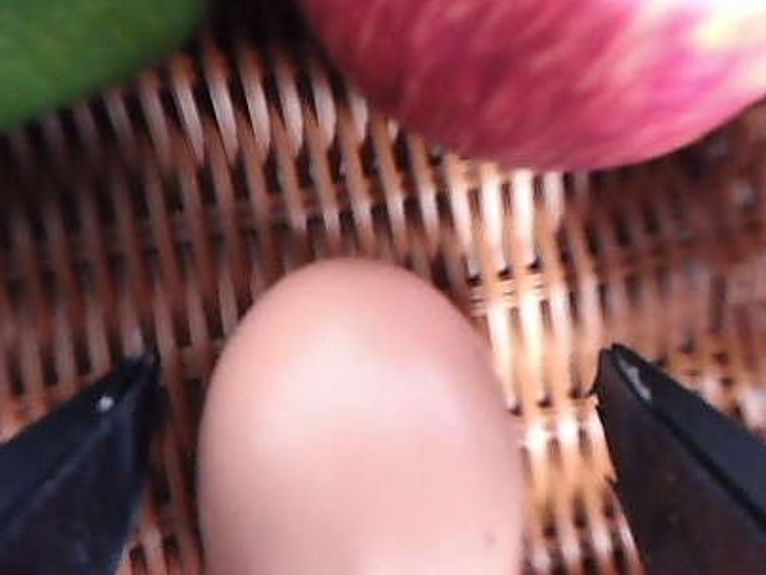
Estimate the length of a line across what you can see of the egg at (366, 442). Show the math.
Real span: about 4.1 cm
Endpoints: (200, 442), (518, 442)
Span in the image = 518 - 200 = 318 px
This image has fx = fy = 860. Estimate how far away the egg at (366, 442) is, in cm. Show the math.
Distance = focal length * real span / span in the image = 860 * 4.1 / 318 = 11.1 cm
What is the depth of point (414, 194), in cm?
14.2
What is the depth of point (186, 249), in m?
0.140
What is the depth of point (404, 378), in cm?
10.5
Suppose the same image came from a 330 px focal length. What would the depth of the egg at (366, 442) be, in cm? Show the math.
Distance = focal length * real span / span in the image = 330 * 4.1 / 318 = 4.3 cm
